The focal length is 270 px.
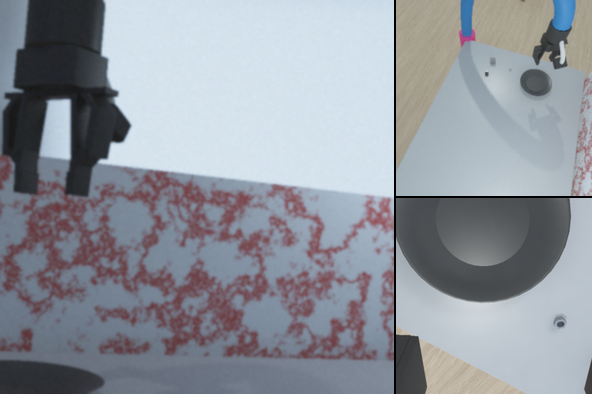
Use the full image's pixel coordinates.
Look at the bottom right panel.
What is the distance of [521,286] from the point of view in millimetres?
268

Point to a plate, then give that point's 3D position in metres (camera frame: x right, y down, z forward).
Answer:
[482,243], at (-0.011, -0.051, 0.260)

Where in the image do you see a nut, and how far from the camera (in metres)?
(561, 325), 0.312 metres

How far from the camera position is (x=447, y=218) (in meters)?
0.25

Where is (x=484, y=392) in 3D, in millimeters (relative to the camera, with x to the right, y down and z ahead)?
(-45, 480, 1323)

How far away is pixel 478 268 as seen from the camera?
27.2cm

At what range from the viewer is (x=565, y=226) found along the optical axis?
236 mm

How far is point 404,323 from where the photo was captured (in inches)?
12.31

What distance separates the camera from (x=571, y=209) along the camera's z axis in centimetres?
24.8

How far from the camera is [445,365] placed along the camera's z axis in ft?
4.03

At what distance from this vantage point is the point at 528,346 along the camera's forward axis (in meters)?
0.33

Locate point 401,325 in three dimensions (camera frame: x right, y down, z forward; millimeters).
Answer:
(-109, 35, 315)
